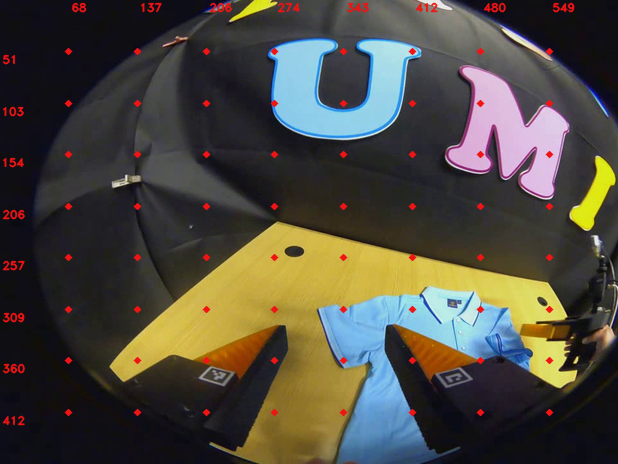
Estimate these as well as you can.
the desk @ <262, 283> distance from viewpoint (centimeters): 45.3
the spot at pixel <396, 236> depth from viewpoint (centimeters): 55.5
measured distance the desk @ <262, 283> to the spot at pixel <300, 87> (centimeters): 50.0
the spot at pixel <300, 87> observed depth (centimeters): 34.9
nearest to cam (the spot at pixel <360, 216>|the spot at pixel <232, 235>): spot at pixel <360, 216>
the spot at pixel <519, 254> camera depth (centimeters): 38.4
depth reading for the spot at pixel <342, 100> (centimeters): 34.5
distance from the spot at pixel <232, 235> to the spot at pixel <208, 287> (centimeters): 30.7
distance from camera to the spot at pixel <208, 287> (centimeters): 41.6
